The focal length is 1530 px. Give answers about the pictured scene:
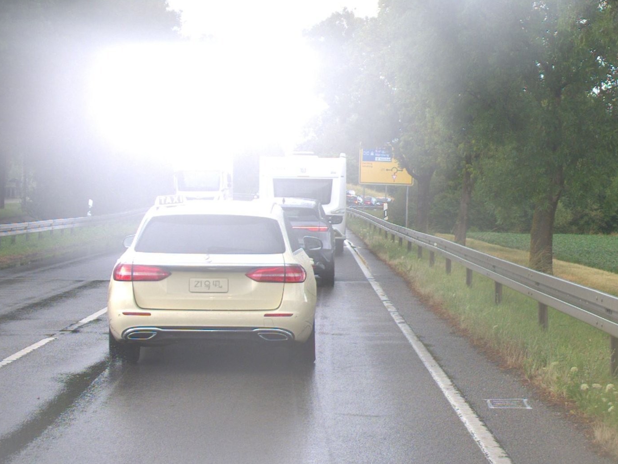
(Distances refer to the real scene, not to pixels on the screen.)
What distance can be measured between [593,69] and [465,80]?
111 inches

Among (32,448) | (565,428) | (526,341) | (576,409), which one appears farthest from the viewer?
(526,341)

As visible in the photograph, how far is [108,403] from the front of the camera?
11147 mm

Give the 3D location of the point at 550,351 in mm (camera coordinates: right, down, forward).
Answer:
(2139, 1049, 13539)

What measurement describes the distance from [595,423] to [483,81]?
88.4 feet

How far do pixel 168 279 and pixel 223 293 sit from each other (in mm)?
465

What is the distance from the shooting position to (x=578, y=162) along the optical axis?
33743 mm

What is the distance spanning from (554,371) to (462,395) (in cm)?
117

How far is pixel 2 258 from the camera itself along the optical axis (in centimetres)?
3316

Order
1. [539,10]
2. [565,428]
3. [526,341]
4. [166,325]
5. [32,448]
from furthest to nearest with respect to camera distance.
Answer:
[539,10] > [526,341] > [166,325] > [565,428] > [32,448]

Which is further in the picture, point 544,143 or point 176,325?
point 544,143

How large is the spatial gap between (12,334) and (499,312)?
5703 mm

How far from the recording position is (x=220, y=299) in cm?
1268

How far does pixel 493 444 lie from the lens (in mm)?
9379

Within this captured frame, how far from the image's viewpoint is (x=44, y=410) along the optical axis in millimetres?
10726

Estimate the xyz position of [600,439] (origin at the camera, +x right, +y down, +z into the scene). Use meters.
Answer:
(1.82, 1.29, 9.56)

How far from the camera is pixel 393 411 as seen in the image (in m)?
10.9

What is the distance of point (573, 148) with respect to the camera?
3367 centimetres

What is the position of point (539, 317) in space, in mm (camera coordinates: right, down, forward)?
(2738, 1003, 18155)

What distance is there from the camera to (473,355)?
14.7 meters

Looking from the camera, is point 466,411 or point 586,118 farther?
point 586,118

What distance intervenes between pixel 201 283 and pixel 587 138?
2241 centimetres

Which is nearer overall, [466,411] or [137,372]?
[466,411]
